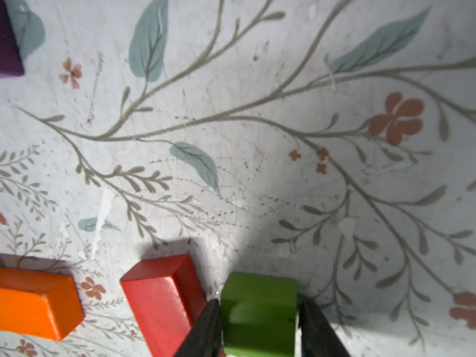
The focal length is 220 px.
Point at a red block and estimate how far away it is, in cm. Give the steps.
Location: (161, 286)
Endpoints: (137, 321), (203, 294)
Apparent size = sqrt((203 - 137)**2 + (321 - 294)**2) = 71 px
Physical size ~ 3.1 cm
Distance from the camera = focal length * physical size / apparent size = 220 * 3.1 / 71 = 9.6 cm
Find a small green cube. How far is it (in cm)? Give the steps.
Location: (257, 298)
Endpoints: (222, 316), (295, 320)
Apparent size = sqrt((295 - 222)**2 + (320 - 316)**2) = 73 px
Physical size ~ 2.9 cm
Distance from the camera = focal length * physical size / apparent size = 220 * 2.9 / 73 = 8.7 cm
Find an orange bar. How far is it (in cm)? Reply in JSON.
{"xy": [16, 300], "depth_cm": 11.2}
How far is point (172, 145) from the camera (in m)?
0.088
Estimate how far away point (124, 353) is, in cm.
13.0
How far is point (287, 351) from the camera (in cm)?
8.5
